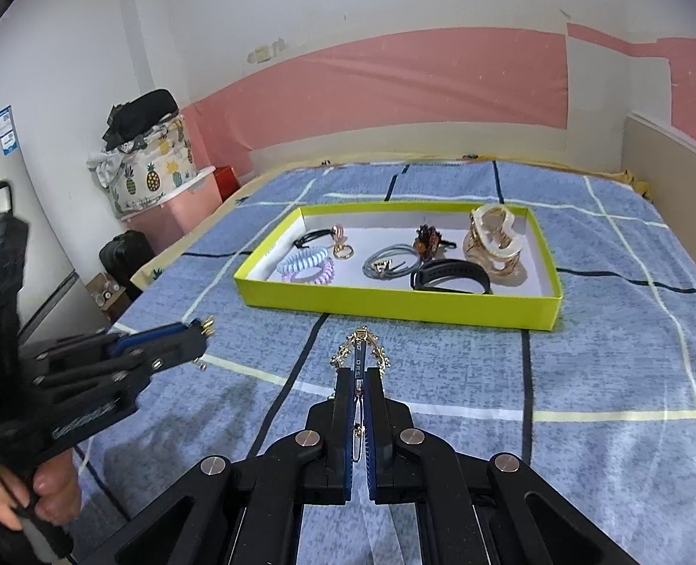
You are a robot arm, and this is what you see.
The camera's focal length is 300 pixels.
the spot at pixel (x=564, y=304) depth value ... 20.7 centimetres
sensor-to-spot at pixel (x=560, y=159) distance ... 106.5 centimetres
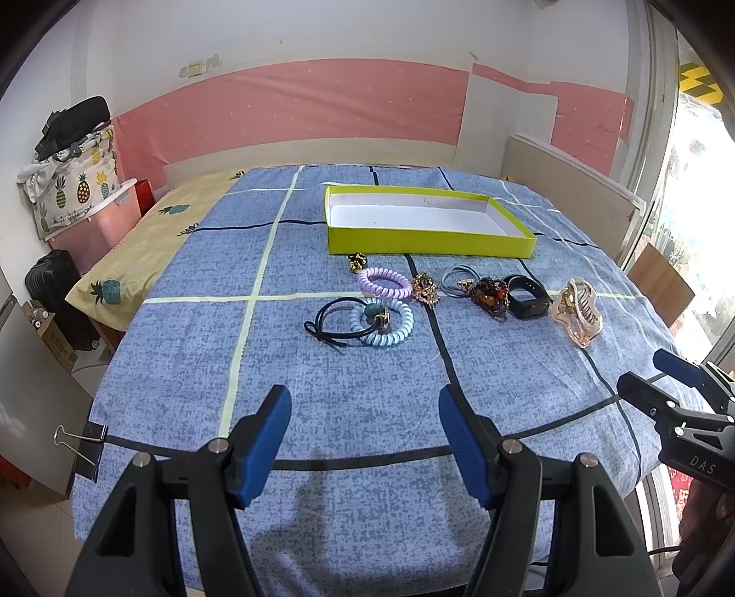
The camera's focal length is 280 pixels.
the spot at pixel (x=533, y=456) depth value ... 6.5 centimetres
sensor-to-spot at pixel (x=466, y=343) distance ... 22.5 centimetres
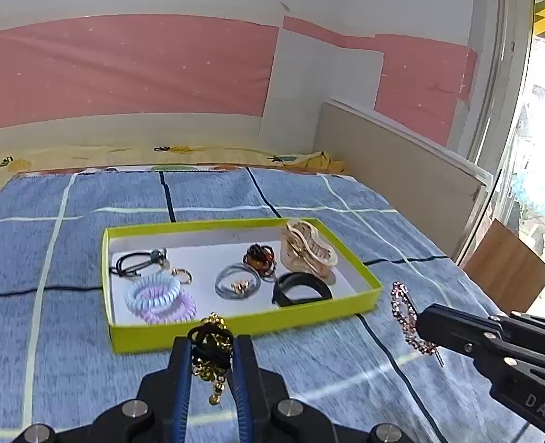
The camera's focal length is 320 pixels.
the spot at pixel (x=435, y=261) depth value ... 49.8 centimetres
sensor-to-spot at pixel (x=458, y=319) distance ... 15.4 centimetres
